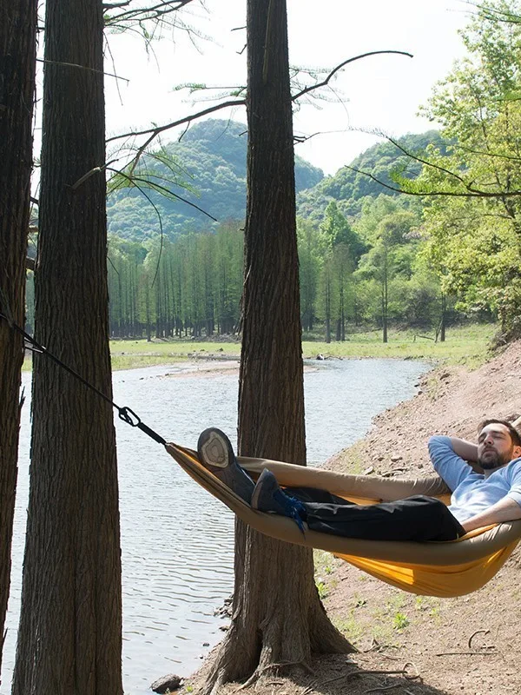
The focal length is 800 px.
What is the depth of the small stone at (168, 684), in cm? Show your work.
Edge pixels: (151, 690), (182, 678)
Physical size ≈ 19.2 cm
Size in the image = √((182 − 151)² + (690 − 678)²) = 33 px
Distance = focal length × physical size ÷ size in the image = 800 × 19.2 ÷ 33 = 465.5 cm
